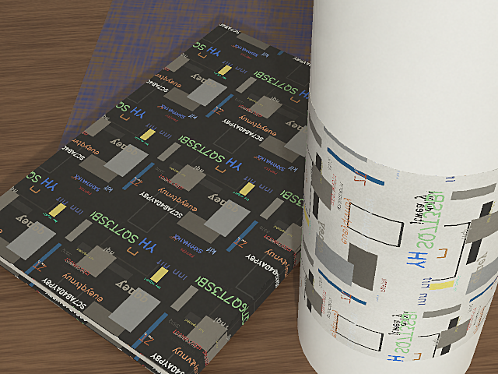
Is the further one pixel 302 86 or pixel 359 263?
pixel 302 86

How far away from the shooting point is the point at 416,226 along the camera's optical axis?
0.300m

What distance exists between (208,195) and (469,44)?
0.810 feet

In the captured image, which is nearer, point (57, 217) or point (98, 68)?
point (57, 217)

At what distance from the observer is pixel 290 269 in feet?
1.462

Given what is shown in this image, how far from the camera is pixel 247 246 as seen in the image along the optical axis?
444 mm

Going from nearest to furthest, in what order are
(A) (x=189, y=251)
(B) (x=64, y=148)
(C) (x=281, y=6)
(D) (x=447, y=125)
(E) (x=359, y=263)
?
1. (D) (x=447, y=125)
2. (E) (x=359, y=263)
3. (A) (x=189, y=251)
4. (B) (x=64, y=148)
5. (C) (x=281, y=6)

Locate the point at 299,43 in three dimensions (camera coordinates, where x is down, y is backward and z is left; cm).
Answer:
(-9.8, -57.9, -3.4)

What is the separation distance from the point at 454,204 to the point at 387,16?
7.9 cm

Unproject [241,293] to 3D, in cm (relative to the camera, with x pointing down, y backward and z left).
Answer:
(5.3, -42.3, 0.4)

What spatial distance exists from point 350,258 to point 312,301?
2.11 inches

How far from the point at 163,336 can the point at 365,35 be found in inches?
8.13

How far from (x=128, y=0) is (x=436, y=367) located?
36.5cm

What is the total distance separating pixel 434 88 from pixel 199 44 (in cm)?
32.5

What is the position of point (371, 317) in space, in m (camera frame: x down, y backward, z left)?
(0.053, -0.347, -0.050)

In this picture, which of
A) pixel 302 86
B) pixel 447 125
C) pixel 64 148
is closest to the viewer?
pixel 447 125

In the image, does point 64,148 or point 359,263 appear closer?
point 359,263

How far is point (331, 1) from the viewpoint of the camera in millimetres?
262

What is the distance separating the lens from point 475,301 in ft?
1.136

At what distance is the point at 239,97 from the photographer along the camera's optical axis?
52.4 cm

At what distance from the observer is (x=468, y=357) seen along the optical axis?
0.391m

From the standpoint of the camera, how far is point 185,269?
0.434 metres

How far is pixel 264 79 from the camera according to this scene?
535 millimetres
